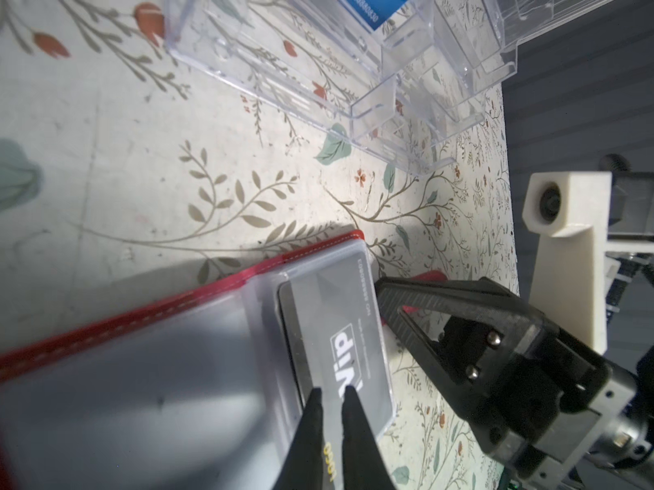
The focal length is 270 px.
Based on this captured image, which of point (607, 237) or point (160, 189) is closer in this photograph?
point (160, 189)

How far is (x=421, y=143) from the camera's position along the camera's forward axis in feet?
0.799

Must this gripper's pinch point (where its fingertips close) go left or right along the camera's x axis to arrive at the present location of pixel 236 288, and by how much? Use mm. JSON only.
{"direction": "left", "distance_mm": 35}

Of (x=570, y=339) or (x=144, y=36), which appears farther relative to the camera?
(x=570, y=339)

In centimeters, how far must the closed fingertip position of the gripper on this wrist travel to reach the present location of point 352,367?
2.5

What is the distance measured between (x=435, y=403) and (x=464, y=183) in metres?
0.233

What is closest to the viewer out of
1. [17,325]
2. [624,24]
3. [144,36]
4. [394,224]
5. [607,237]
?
[17,325]

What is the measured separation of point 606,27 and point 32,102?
2.712 feet

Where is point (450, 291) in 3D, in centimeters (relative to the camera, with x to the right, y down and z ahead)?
(6.4, 2.3, 14.2)

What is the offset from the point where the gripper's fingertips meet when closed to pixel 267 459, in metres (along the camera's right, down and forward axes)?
(-0.024, 0.026, 0.009)

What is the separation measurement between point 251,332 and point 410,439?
0.534 feet

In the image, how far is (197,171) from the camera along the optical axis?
9.7 centimetres

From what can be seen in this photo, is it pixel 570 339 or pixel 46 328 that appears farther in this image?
pixel 570 339

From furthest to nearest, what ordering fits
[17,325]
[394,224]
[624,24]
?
1. [624,24]
2. [394,224]
3. [17,325]

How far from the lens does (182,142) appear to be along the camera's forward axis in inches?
3.70

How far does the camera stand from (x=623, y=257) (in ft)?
0.444

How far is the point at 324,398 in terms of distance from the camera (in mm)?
103

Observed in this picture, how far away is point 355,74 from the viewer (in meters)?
0.173

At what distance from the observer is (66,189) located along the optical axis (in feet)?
0.238

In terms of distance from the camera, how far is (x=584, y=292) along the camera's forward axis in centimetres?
13.3

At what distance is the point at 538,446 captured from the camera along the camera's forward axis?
0.118 m

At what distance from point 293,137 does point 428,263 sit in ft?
0.533

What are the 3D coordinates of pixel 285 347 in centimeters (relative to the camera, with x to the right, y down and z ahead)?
(-1.5, 3.4, 9.8)

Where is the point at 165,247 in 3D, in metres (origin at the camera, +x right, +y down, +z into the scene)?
(-0.051, 0.001, 0.088)

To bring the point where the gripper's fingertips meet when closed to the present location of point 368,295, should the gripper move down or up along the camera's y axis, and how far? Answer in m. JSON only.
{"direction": "up", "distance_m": 0.028}

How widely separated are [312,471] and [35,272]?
0.079 m

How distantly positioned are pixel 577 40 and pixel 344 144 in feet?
2.293
